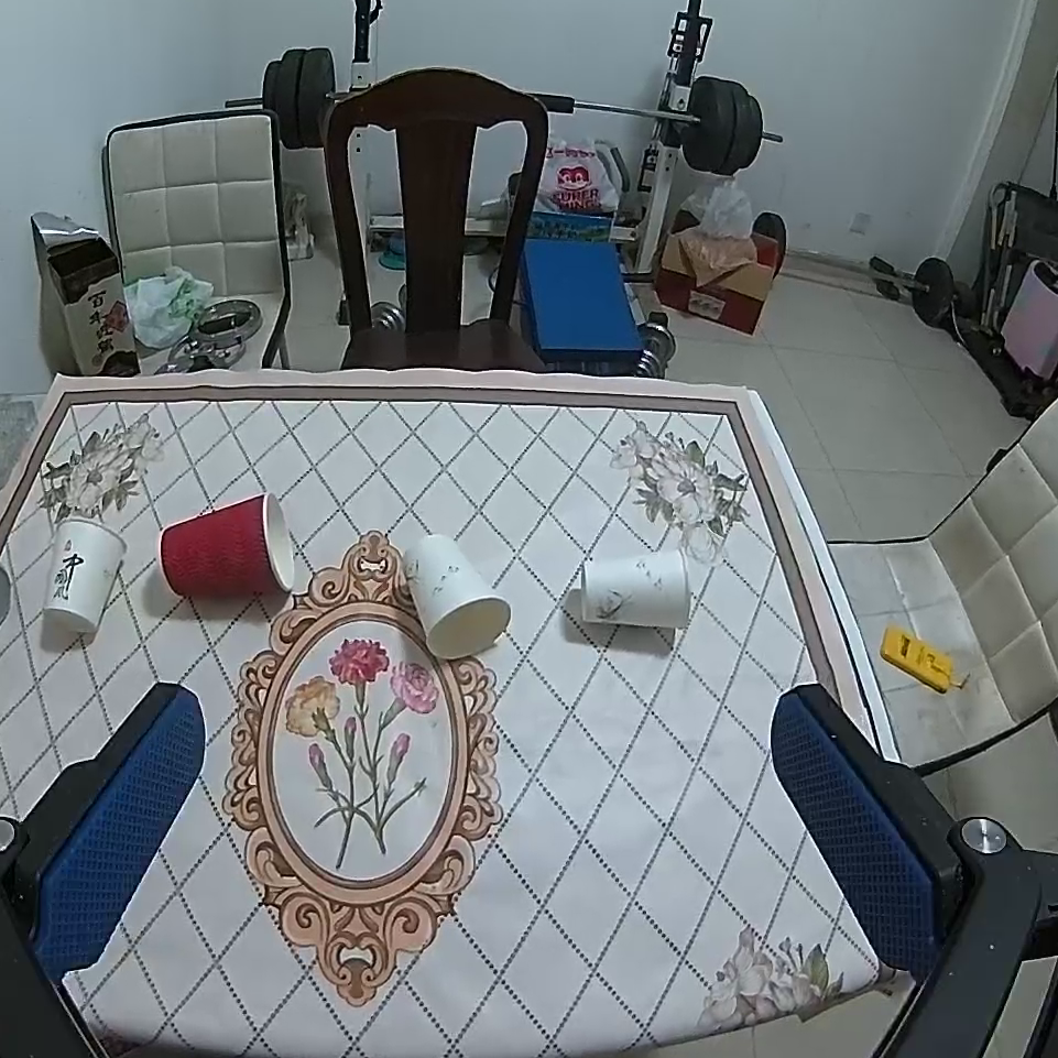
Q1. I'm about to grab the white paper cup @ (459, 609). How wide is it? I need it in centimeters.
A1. 5.9 cm

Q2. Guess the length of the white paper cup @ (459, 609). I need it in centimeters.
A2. 10.5 cm

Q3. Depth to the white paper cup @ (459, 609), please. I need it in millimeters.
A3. 518 mm

